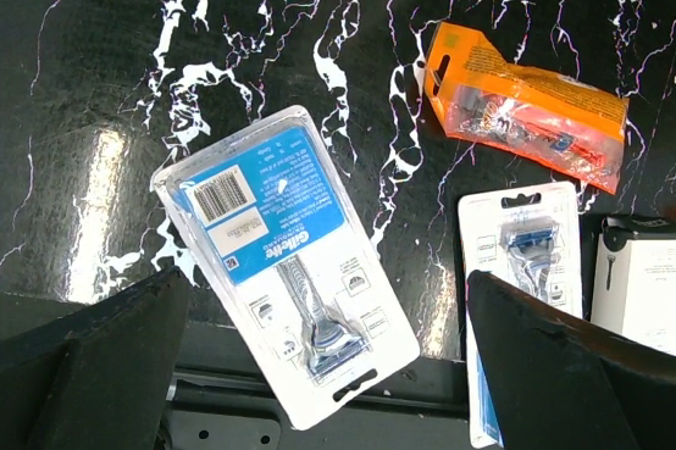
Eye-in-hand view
**Which half of the frame is the better place to drop a tool that must not touch the orange pouch, right or left?**
left

**Which vertical line of a 3x3 composition grid lies closer to the orange pouch: right or left?**
right

